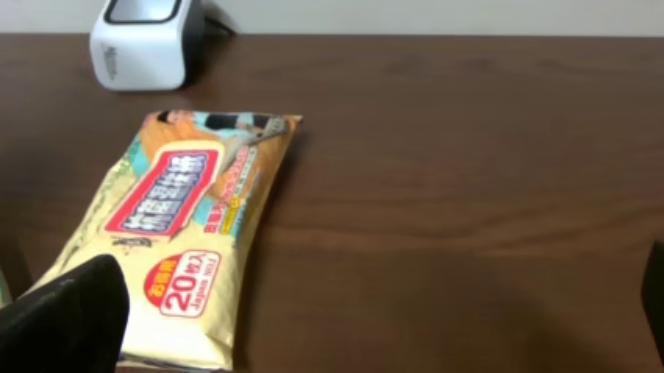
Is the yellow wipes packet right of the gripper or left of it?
left
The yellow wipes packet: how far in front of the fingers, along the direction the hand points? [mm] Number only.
167
